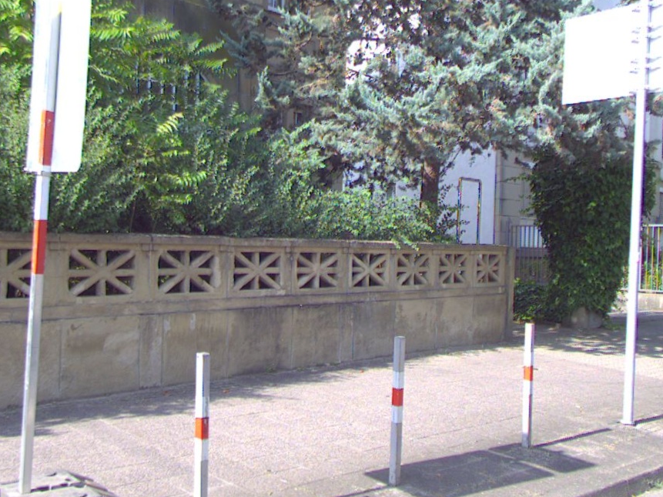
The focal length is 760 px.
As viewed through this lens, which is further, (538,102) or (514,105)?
(514,105)

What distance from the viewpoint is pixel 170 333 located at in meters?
6.98

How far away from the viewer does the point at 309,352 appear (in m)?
8.45

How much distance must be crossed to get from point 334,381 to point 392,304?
7.01ft

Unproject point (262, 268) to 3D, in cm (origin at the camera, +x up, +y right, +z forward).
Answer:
(-19, -73, 791)

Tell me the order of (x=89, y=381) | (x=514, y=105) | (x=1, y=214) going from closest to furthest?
(x=1, y=214), (x=89, y=381), (x=514, y=105)

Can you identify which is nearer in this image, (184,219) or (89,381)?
(89,381)

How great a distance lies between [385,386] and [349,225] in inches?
78.2

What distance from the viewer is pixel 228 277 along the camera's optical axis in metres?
7.58

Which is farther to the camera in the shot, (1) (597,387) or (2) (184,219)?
(1) (597,387)

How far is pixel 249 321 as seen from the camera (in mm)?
7734

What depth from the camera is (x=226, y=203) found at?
7.46 m

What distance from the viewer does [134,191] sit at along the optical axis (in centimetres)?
785

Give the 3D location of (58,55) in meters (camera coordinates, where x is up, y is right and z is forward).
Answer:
(0.80, -1.17, 3.20)

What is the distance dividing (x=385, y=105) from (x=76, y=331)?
4495 millimetres

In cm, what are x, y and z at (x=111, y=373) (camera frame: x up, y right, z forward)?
(-105, -194, 651)

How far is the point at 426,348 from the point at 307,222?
2416mm

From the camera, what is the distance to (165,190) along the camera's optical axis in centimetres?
724

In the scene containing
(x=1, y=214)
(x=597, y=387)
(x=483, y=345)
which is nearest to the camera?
(x=1, y=214)

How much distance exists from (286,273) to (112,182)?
2459 millimetres

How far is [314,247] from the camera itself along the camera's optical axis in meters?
8.51

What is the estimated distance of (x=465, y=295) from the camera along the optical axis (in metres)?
10.8

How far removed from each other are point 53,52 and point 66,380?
367 cm
